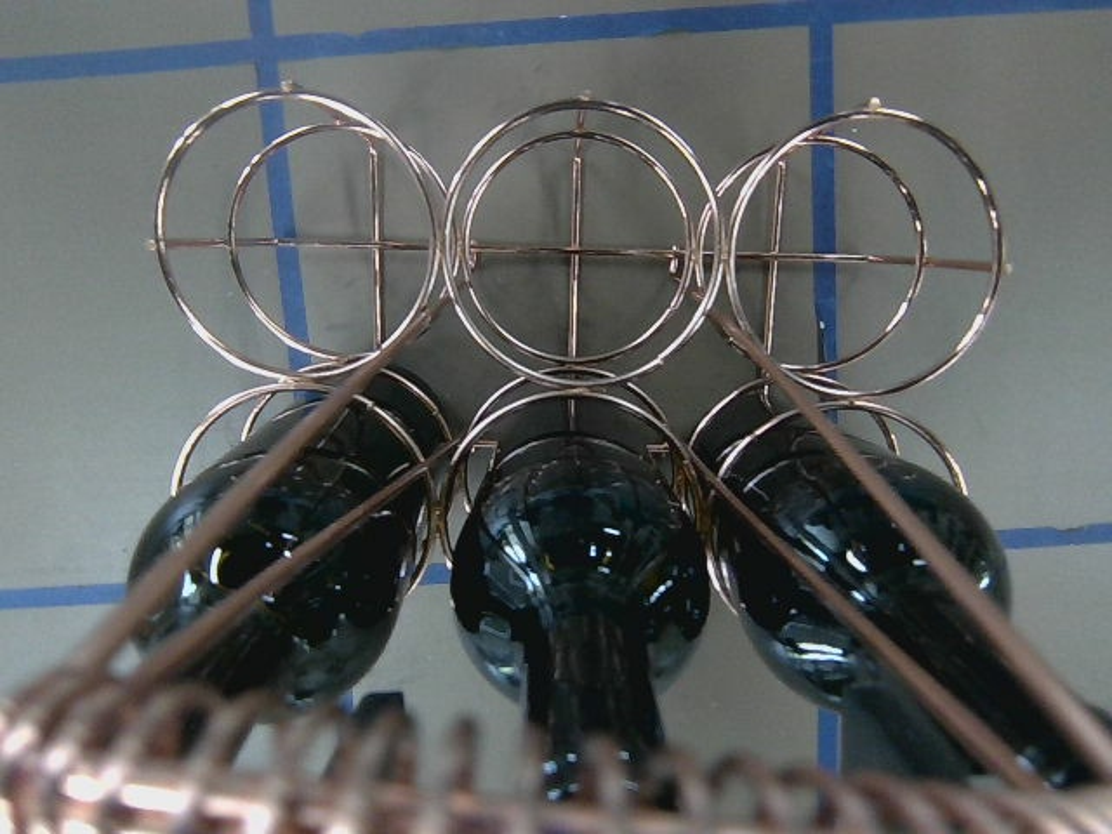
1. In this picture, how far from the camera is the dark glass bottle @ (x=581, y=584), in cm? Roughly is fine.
19 centimeters
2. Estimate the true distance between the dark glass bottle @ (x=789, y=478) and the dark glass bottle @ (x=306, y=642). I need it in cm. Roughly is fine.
14 centimeters
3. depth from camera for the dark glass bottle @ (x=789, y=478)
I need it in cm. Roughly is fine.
24 centimeters
